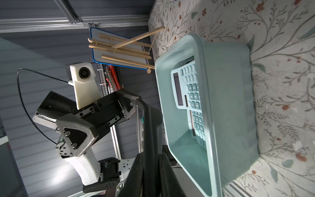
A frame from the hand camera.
[request] So how far away from us is the point at (160, 154) in this picture? (Unit: cm) Digits only.
[reply] 8.1
[request] please estimate depth for the box wall near (226, 102)
(Unit: cm) Digits only.
[reply] 20.3
[request] How far off is the point at (88, 127) from whoever took this picture? (Unit: cm) Digits only.
[reply] 15.5
[request] Does the point at (237, 87) or the point at (112, 58) sit farther from the camera?
[reply] point at (112, 58)
[request] What depth would a depth sensor at the camera report for the point at (106, 132)? (Unit: cm) Digits only.
[reply] 23.0
